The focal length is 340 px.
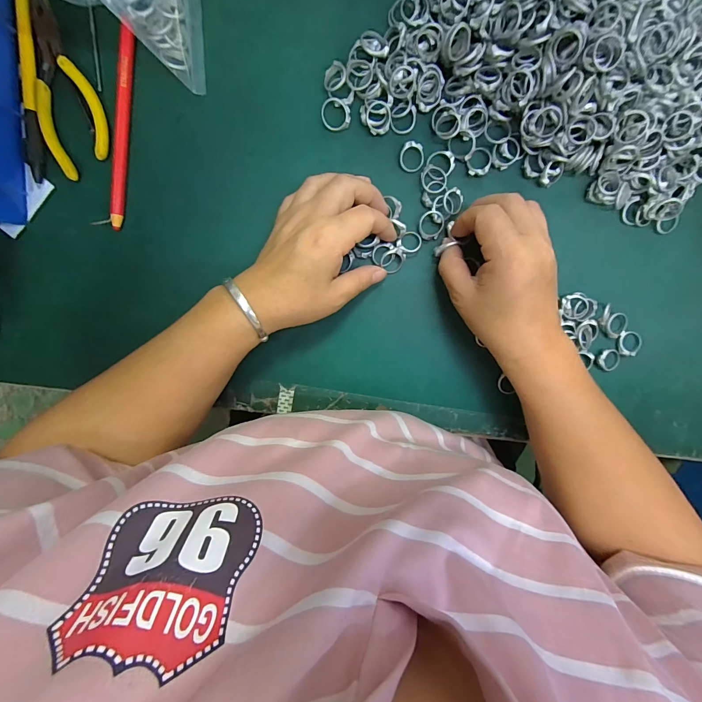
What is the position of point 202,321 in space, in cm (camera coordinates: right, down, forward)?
(-10.0, -2.0, 23.1)

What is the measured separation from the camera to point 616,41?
0.232 m

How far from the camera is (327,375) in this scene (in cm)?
30.5

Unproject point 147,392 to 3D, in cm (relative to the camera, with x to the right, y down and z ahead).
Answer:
(-13.3, 2.7, 22.5)

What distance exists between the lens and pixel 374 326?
300 mm

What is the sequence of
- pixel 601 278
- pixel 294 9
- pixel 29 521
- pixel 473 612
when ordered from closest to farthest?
pixel 29 521 < pixel 473 612 < pixel 294 9 < pixel 601 278

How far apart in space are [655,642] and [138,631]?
228 millimetres

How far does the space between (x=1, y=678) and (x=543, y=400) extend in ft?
0.926

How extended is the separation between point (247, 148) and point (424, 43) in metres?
0.154

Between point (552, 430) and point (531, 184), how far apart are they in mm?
202

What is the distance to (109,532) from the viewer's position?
12.8 centimetres

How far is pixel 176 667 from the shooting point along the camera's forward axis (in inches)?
4.08

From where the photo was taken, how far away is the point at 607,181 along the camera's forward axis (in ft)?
0.920

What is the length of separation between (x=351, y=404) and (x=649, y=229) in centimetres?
30.2

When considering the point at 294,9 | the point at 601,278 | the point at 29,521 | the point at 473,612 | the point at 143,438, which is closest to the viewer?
the point at 29,521

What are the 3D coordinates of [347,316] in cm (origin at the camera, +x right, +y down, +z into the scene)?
(-0.3, -2.9, 29.7)

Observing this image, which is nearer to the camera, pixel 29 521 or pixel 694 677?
pixel 29 521

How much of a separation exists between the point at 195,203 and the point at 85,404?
0.171m

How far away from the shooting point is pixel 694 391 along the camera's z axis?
0.319 m

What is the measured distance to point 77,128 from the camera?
26.3 centimetres

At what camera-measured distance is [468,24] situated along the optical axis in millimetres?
244

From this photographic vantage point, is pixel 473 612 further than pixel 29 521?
Yes

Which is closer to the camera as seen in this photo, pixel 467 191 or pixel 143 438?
pixel 143 438
